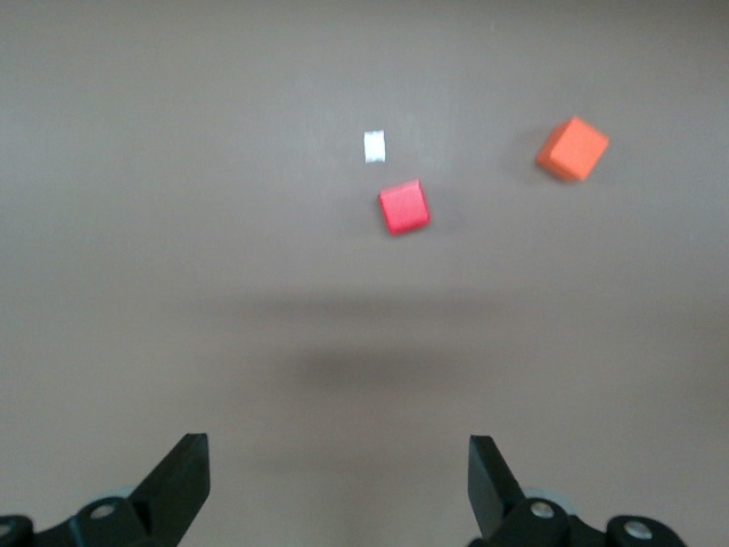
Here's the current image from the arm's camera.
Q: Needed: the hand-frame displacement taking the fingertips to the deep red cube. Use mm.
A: 50 mm to the right / 112 mm up / 351 mm forward
